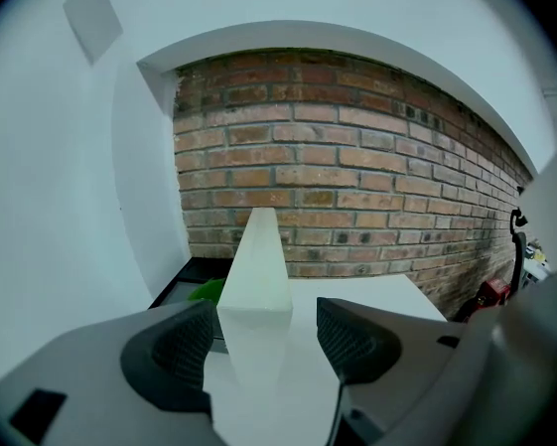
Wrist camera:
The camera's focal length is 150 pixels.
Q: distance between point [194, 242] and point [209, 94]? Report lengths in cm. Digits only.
50.2
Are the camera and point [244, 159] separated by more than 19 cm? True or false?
true
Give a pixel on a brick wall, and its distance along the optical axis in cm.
[348, 184], 42.8 cm
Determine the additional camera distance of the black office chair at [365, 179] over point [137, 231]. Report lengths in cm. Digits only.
black office chair not visible
